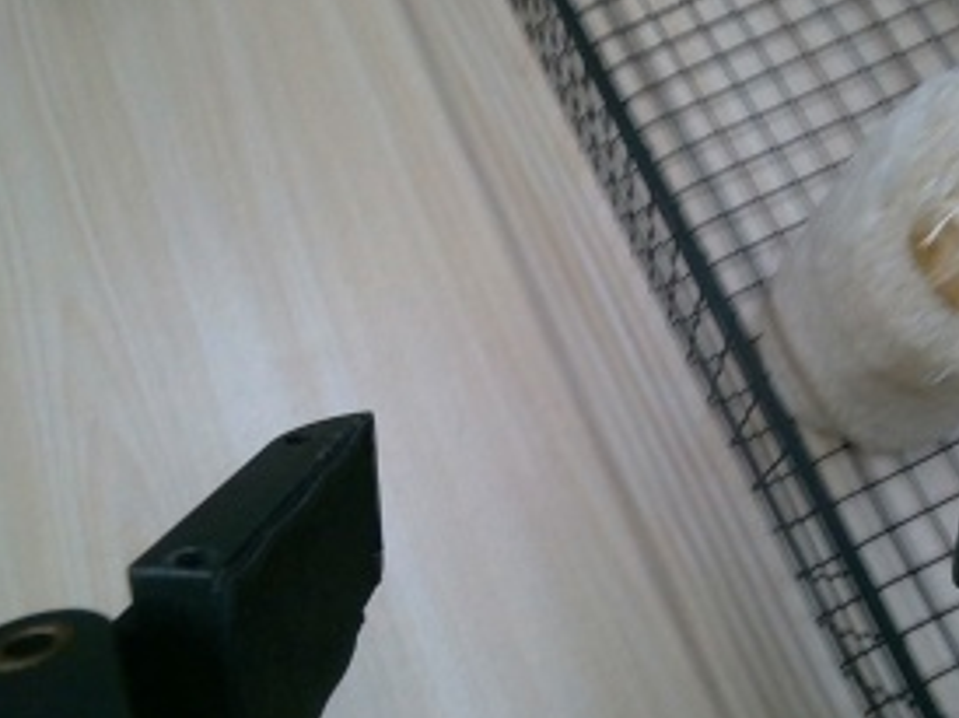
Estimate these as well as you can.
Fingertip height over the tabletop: 10.7cm
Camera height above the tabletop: 21.9cm
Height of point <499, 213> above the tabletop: 0.0cm
